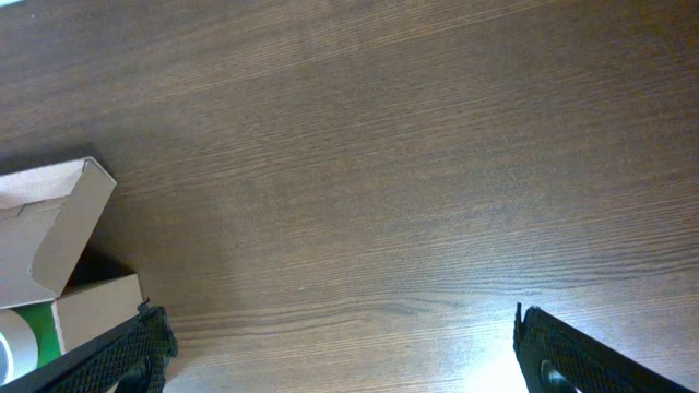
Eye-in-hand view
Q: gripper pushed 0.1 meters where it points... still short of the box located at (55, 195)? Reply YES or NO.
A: YES.
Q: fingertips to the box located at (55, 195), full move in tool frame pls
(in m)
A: 0.320 meters left, 0.088 meters down, 0.273 meters forward.
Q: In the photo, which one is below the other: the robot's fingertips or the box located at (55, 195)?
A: The robot's fingertips.
